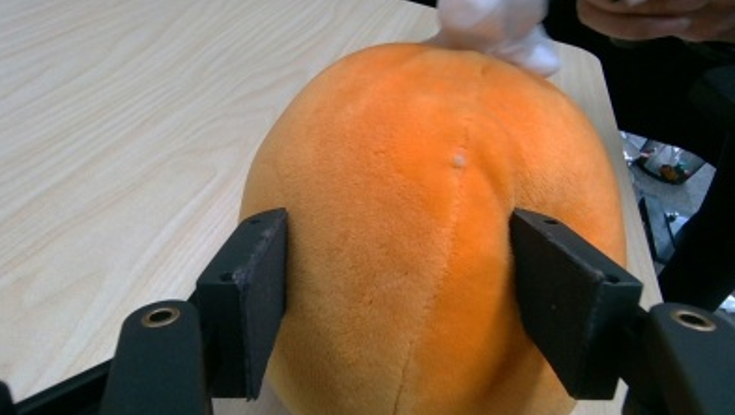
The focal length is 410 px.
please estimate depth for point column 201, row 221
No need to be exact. 185 mm.
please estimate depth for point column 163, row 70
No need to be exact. 270 mm.
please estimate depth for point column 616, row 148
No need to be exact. 293 mm.
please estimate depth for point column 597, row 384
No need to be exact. 72 mm.
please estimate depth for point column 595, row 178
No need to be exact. 99 mm.
